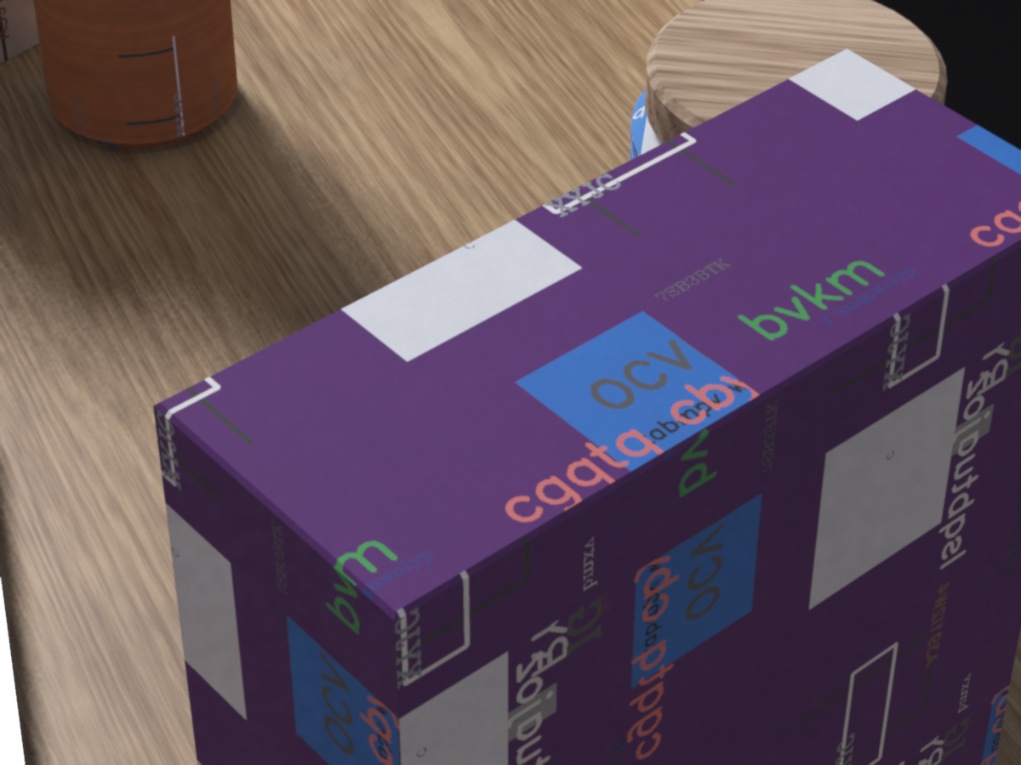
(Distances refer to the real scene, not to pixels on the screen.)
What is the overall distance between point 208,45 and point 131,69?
26 mm

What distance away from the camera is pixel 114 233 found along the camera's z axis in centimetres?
79.2

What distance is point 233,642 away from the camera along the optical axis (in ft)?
1.355

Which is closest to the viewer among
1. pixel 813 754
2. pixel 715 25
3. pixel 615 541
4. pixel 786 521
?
pixel 615 541

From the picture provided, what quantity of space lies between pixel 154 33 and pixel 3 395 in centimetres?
13.2

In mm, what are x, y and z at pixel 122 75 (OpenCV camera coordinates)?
(-122, -97, 801)

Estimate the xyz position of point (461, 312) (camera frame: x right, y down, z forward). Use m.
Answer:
(-0.008, -0.011, 0.412)

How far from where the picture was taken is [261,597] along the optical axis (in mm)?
396

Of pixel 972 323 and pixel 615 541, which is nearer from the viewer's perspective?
pixel 615 541

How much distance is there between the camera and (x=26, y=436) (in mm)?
721

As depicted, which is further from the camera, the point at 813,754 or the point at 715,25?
the point at 715,25

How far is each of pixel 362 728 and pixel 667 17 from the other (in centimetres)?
53.5

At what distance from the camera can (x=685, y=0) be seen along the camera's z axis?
89.4 centimetres

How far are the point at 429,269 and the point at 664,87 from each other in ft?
0.646

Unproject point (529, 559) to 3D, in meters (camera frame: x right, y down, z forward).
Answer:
(0.003, 0.026, 0.376)

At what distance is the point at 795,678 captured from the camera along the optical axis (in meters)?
0.453

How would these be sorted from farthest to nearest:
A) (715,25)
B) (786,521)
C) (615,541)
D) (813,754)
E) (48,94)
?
(48,94) → (715,25) → (813,754) → (786,521) → (615,541)

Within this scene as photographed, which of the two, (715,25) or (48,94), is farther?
(48,94)

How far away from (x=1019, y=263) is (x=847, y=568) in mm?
61

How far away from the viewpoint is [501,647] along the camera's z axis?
1.258ft

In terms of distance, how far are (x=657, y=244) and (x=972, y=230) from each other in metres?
0.053

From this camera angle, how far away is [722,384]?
399 mm

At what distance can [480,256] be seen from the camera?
1.390ft
